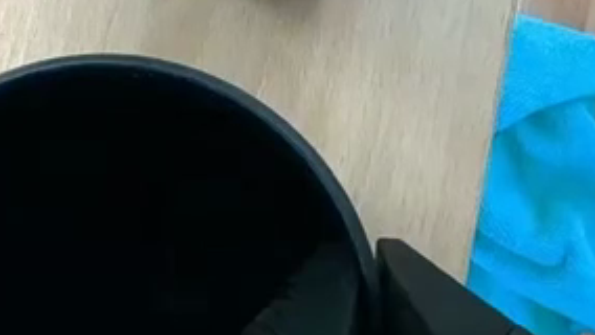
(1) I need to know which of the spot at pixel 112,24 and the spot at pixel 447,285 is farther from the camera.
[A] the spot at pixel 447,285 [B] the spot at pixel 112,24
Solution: B
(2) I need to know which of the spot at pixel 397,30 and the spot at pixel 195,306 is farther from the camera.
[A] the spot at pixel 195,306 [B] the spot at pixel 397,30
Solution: B
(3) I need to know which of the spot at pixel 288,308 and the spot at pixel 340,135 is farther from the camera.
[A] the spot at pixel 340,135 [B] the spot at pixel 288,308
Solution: A
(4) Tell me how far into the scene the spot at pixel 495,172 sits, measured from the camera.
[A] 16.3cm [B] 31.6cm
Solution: B
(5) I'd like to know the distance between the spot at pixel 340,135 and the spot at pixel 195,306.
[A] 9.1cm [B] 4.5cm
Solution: A
